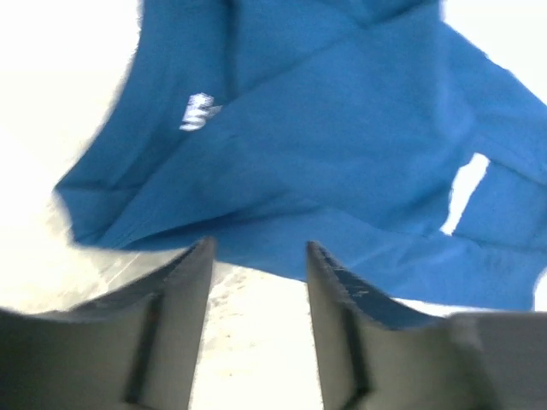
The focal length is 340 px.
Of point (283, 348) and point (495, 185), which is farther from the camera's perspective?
point (495, 185)

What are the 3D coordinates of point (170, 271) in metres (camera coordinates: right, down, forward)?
(-0.031, 0.020, 0.103)

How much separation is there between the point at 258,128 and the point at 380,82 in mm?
106

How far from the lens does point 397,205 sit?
298mm

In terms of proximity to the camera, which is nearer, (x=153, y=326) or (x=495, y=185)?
(x=153, y=326)

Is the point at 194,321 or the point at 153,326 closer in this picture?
the point at 153,326

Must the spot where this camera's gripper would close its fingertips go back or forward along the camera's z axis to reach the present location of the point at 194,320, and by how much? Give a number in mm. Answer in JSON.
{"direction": "back", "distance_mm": 35}

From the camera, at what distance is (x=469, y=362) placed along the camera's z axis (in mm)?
32

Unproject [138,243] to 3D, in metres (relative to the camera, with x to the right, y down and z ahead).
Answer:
(-0.080, 0.022, 0.199)

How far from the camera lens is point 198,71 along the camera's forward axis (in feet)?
0.640

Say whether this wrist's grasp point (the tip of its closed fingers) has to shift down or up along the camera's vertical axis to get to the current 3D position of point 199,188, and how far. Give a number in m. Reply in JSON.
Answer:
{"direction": "up", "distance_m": 0.029}

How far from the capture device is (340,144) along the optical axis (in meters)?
0.252

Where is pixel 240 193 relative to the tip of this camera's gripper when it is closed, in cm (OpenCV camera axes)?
(-1.5, -2.7, 7.2)

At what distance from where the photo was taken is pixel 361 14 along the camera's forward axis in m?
0.225

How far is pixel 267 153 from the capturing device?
22.4 centimetres

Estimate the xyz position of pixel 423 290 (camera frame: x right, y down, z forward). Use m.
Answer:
(0.170, 0.094, 0.373)

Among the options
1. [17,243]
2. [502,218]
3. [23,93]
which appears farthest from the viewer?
[502,218]

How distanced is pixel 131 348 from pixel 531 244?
1.793 feet

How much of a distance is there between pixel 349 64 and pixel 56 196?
20.5 centimetres

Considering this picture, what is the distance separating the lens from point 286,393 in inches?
13.26

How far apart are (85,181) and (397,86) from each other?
0.745 feet

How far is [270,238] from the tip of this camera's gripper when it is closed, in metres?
0.092

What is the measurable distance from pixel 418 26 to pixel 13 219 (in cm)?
29.9

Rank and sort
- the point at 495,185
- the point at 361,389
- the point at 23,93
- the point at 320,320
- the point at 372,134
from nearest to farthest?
1. the point at 361,389
2. the point at 320,320
3. the point at 23,93
4. the point at 372,134
5. the point at 495,185

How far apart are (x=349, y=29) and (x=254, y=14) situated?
0.071m

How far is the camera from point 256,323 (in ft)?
0.944

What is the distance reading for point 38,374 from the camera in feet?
0.147
